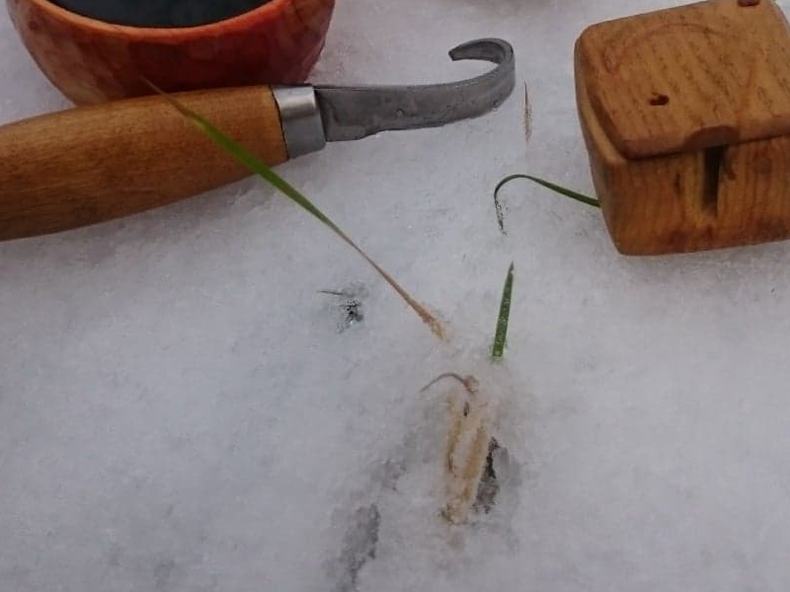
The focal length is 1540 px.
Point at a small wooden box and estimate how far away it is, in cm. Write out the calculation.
Pixel: (699, 127)
Endpoints: (643, 13), (758, 241)
Size in pixels = √((758 - 643)² + (241 - 13)²) = 255 px
Physical size ≈ 6.2 cm
Depth = focal length · physical size / size in pixels = 1540 · 6.2 / 255 = 37.4 cm
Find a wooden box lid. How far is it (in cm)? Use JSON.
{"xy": [696, 76], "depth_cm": 37.6}
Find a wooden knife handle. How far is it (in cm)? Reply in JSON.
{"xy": [60, 171], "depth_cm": 38.1}
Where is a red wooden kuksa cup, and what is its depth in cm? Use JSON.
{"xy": [107, 53], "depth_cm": 38.8}
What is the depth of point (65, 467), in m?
0.368
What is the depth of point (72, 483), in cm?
36.6
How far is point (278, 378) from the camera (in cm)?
37.6
